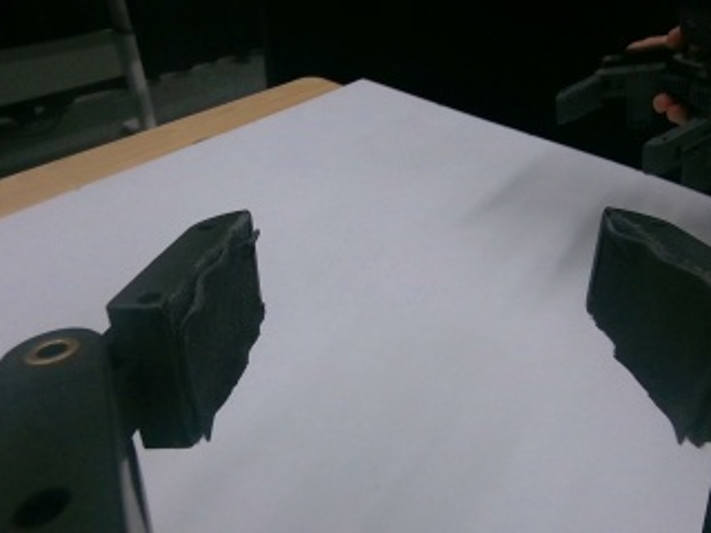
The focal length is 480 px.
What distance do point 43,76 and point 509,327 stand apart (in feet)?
5.90

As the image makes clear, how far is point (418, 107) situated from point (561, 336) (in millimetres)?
396

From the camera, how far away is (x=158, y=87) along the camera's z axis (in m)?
2.34

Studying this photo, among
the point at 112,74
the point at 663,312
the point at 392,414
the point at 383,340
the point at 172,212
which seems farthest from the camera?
the point at 112,74

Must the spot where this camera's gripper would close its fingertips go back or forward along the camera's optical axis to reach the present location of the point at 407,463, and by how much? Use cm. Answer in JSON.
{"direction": "forward", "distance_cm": 14.0}

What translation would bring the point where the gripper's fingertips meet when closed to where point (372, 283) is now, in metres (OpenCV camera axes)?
(-0.006, 0.010, 0.246)

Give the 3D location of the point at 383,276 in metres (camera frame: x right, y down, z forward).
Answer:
(0.022, 0.008, 0.363)

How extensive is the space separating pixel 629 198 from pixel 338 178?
29.2 centimetres

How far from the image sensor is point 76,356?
0.07m

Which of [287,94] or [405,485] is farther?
[287,94]

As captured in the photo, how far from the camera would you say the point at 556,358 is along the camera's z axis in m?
0.30

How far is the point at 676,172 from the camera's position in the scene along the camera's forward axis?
51.4 centimetres

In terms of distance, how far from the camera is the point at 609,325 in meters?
0.10

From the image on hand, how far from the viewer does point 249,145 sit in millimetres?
513

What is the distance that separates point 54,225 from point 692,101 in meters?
0.48

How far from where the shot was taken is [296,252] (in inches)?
14.99

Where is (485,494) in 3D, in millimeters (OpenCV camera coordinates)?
(66, 115, 238)

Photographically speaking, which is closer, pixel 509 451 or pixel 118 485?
pixel 118 485

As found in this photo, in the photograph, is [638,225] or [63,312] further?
[63,312]

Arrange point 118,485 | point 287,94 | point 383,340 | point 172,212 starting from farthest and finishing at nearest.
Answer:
1. point 287,94
2. point 172,212
3. point 383,340
4. point 118,485

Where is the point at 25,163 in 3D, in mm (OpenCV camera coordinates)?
(-1150, -362, 1772)

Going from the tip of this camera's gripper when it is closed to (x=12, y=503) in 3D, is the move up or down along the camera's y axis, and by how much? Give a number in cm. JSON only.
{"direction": "down", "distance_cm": 2.2}

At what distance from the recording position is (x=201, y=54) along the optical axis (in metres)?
1.88

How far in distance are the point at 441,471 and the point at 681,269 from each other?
0.20 metres

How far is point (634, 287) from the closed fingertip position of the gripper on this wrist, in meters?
0.04

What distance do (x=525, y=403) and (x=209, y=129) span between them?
470mm

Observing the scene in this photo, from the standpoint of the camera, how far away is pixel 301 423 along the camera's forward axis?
26.7 cm
